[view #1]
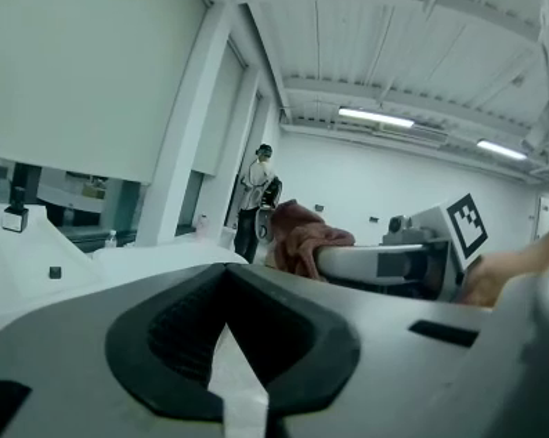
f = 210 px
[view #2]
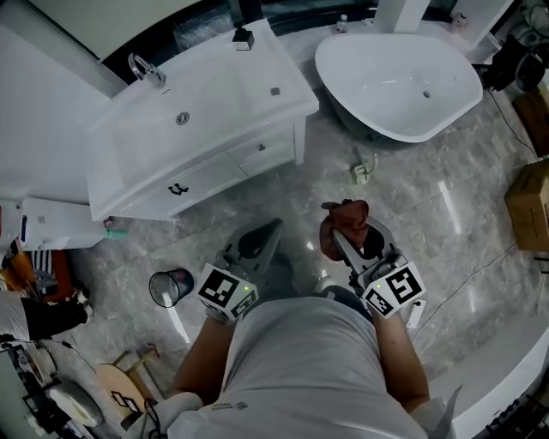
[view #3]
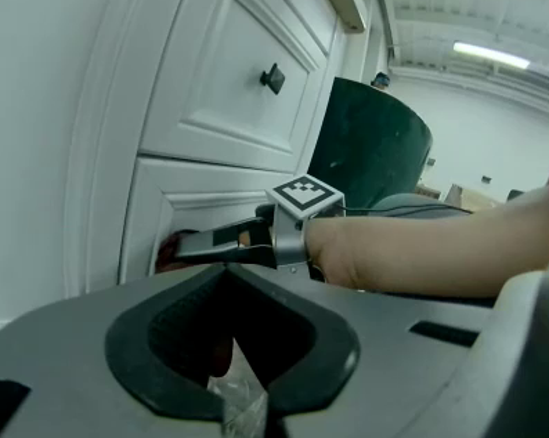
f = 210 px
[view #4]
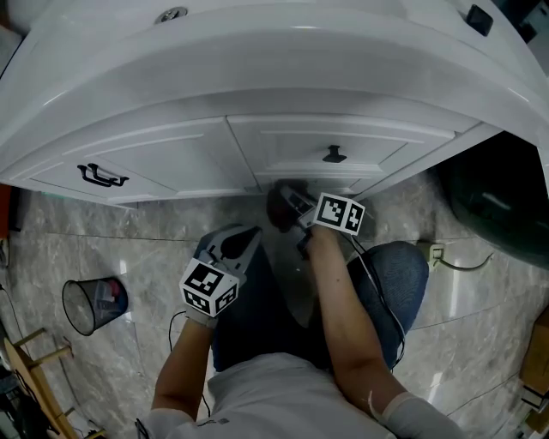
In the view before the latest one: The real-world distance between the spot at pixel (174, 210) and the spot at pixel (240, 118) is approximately 0.12 m.
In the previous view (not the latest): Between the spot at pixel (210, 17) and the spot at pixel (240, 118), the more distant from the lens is the spot at pixel (240, 118).
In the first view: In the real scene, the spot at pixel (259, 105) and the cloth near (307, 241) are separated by 3.22 m, point to point.
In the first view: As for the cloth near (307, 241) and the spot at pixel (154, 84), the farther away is the spot at pixel (154, 84).
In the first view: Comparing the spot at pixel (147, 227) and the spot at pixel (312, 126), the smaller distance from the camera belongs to the spot at pixel (147, 227).
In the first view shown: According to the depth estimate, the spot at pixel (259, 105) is 2.89 m from the camera.
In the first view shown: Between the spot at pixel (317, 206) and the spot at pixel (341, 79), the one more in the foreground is the spot at pixel (341, 79).
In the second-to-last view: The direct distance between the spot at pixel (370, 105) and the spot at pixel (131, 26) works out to 0.56 m.
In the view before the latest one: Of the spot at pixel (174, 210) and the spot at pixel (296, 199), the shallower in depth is the spot at pixel (174, 210).
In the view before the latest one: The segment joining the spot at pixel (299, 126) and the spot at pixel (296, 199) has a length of 0.16 m.
